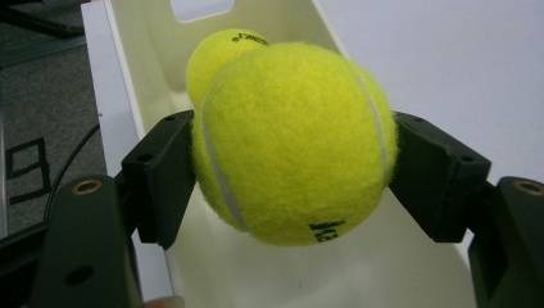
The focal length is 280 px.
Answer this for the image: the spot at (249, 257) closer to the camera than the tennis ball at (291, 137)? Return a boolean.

False

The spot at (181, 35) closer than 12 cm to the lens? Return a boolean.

False

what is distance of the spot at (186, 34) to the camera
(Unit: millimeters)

The camera sees the spot at (186, 34) at a depth of 189 mm.

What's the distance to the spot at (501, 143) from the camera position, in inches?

The spot at (501, 143) has a depth from the camera of 8 in.

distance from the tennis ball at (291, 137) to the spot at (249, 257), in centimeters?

A straight line from the tennis ball at (291, 137) to the spot at (249, 257) would be 13 cm long.

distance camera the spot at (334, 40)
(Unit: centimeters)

The camera is separated from the spot at (334, 40) by 13 cm.

